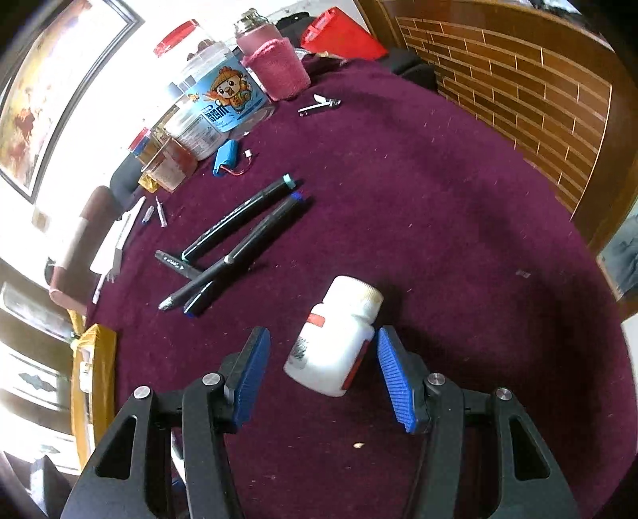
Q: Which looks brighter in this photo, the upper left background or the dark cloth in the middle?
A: The upper left background looks much brighter than the dark cloth.
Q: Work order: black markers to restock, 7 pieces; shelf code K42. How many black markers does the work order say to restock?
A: The work order says to restock 7 pieces.
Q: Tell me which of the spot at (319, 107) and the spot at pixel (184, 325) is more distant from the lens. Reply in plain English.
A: The spot at (319, 107) lies farther out.
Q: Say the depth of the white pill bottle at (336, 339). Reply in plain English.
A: Its depth is about 10.9 cm.
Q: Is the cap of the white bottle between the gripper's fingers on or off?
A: On, closed
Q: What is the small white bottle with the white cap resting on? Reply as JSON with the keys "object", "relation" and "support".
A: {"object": "white bottle", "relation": "on", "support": "maroon cloth"}
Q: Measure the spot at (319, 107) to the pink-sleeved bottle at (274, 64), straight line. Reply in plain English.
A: About 12.8 cm, straight-line.
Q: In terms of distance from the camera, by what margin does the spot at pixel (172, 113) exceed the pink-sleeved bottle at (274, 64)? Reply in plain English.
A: Around 7.3 cm, I think.
